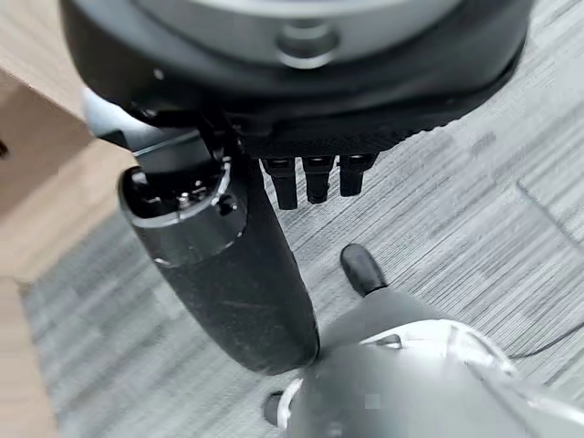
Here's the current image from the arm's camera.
Q1. Is the spot at pixel 59,34 further away from the camera than the spot at pixel 286,345?
[1] No
[2] Yes
A1. 2

Q2. Of the spot at pixel 129,250 and the spot at pixel 144,67, which has the smaller depth?
[1] the spot at pixel 144,67
[2] the spot at pixel 129,250
A2. 1

Q3. camera-to-spot at pixel 210,362 minus camera-to-spot at pixel 474,67?
[1] 52.1 centimetres
[2] 83.2 centimetres
A3. 1

Q4. How much distance lies between the spot at pixel 359,205 and the spot at pixel 286,345, point to point?
[1] 51.2 centimetres
[2] 26.3 centimetres
[3] 99.7 centimetres
[4] 13.5 centimetres
A4. 1

Q5. From the camera, how far is the spot at pixel 359,205?
[1] 37.6 centimetres
[2] 58.5 centimetres
A5. 2

Q6. Kindly provide the distance between the spot at pixel 144,67 and the spot at pixel 59,34.
[1] 39.6 centimetres
[2] 23.0 centimetres
A6. 1

Q7. Taking depth into account, what's the distance between the spot at pixel 129,250 and the spot at pixel 474,67?
[1] 31.7 centimetres
[2] 68.5 centimetres
A7. 2

